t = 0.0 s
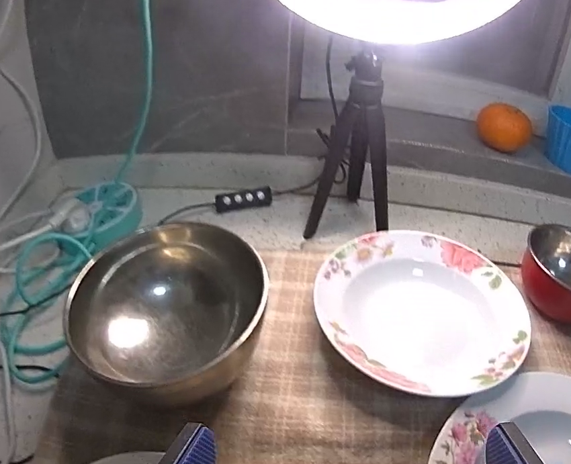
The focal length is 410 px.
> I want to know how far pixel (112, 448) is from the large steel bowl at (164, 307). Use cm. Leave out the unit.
11.2
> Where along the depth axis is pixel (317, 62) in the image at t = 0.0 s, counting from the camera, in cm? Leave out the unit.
55.3
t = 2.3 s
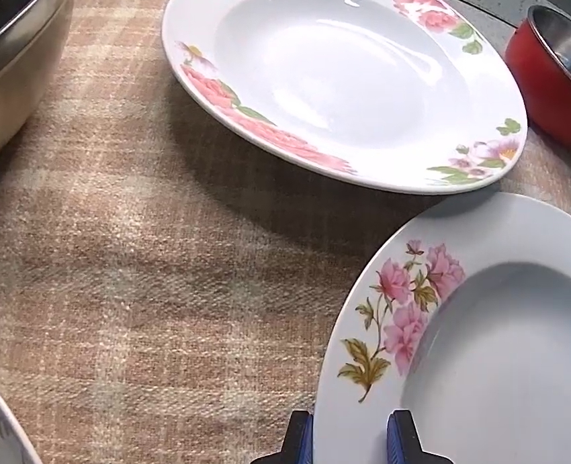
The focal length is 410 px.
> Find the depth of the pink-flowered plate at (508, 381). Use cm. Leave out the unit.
14.3
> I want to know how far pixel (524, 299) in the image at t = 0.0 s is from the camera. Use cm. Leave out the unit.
34.9
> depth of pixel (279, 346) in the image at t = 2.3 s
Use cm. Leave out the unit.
14.1
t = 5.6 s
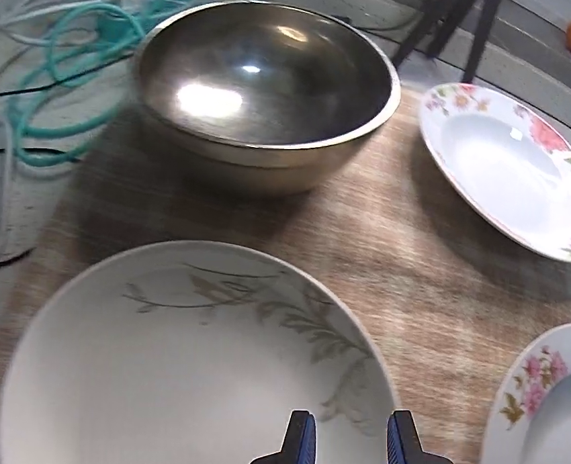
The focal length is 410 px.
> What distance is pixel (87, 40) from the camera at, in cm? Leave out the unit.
34.9
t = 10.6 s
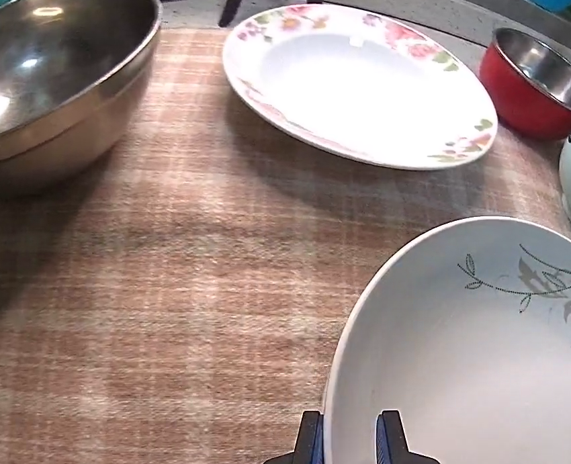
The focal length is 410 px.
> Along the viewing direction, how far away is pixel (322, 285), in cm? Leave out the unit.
19.6
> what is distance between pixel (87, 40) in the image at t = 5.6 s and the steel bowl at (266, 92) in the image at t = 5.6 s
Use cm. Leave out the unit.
23.7
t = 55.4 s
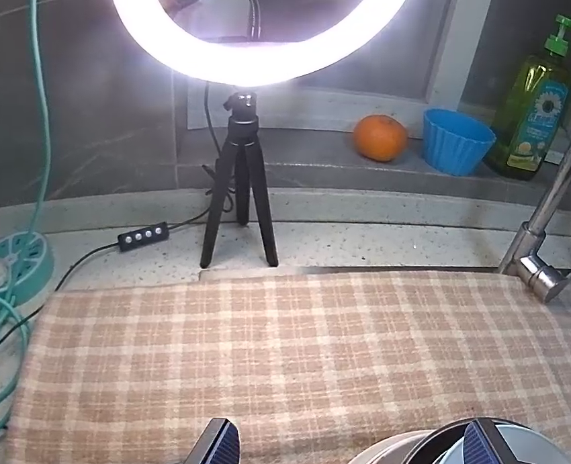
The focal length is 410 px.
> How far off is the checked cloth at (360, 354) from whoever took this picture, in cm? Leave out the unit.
37.2
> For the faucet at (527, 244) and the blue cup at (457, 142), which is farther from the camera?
blue cup
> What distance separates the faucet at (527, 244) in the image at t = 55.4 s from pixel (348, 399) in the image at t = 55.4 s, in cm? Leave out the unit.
30.5
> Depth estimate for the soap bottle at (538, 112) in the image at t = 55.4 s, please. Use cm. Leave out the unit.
51.4
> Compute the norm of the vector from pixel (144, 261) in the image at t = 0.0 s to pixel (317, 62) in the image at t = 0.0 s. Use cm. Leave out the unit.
38.5
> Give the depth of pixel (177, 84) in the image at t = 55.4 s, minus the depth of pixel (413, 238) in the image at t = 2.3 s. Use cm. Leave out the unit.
34.2
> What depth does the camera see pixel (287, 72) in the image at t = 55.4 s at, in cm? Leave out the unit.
37.5
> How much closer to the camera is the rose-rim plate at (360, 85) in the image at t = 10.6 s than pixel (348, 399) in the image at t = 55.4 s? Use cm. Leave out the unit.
5.4
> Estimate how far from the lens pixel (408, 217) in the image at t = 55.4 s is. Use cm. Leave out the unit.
59.4
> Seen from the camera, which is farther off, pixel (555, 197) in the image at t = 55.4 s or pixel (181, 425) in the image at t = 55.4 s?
pixel (555, 197) in the image at t = 55.4 s
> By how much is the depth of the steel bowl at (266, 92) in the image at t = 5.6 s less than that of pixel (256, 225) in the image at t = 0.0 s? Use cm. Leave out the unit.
23.5
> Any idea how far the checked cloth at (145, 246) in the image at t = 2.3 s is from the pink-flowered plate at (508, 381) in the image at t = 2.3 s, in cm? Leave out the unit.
15.1
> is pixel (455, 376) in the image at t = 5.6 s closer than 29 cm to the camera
Yes.
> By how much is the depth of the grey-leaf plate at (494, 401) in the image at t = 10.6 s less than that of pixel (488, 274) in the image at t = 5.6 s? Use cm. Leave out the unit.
9.6
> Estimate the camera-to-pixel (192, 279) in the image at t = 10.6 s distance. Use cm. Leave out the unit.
18.9
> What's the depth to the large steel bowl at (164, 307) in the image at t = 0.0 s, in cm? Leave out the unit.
30.1
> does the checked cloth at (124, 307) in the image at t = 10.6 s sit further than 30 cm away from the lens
No.
